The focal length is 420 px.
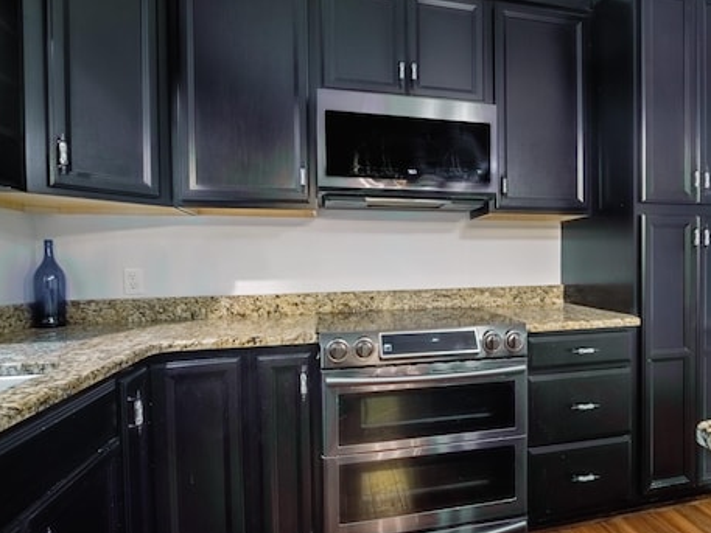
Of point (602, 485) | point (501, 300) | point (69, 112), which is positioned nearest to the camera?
point (69, 112)

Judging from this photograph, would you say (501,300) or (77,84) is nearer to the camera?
(77,84)

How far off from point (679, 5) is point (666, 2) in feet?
0.23

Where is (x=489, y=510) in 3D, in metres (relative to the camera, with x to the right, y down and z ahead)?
(0.54, 0.96, 1.61)

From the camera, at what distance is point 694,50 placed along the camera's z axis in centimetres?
178

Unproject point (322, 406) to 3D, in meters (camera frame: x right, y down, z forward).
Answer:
(-0.11, 0.51, 1.55)

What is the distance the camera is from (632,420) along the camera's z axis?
178cm

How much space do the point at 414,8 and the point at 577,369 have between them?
5.81 ft

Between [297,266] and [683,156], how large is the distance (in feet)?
6.30

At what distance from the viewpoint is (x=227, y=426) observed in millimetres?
1562

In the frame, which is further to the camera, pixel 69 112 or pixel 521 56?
pixel 521 56

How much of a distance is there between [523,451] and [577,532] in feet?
1.75

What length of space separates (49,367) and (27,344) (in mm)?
405

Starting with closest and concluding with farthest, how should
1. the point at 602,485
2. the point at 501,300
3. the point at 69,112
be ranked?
1. the point at 69,112
2. the point at 602,485
3. the point at 501,300

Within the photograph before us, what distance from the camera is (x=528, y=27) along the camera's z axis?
6.36ft

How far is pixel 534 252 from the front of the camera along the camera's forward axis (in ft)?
7.60

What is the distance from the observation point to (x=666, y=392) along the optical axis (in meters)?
1.79

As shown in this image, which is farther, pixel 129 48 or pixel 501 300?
pixel 501 300

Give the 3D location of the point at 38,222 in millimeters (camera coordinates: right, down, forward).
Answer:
(-1391, -197, 2004)

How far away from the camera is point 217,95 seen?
177 cm

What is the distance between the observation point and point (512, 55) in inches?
76.0

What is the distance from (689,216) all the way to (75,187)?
2.52m

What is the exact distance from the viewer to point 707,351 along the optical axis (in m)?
1.82
